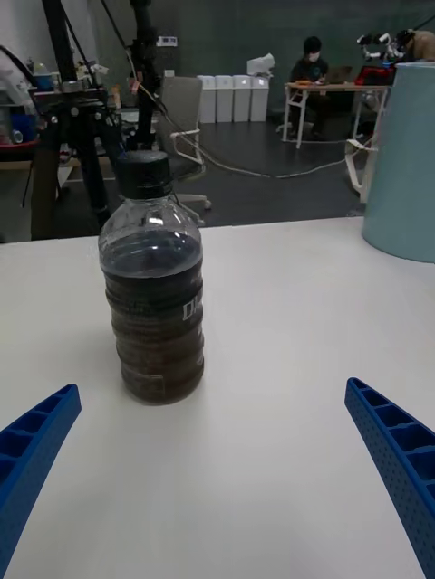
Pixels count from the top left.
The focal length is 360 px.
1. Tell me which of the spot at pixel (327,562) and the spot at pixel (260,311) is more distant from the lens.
The spot at pixel (260,311) lies farther out.
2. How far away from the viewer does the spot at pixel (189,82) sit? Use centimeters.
It's about 251.8 cm away.
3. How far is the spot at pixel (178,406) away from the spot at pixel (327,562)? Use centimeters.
Around 13.6 cm.
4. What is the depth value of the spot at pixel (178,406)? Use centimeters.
It's about 27.6 cm away.
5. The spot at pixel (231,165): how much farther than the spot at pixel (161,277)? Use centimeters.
Around 388.5 cm, I think.
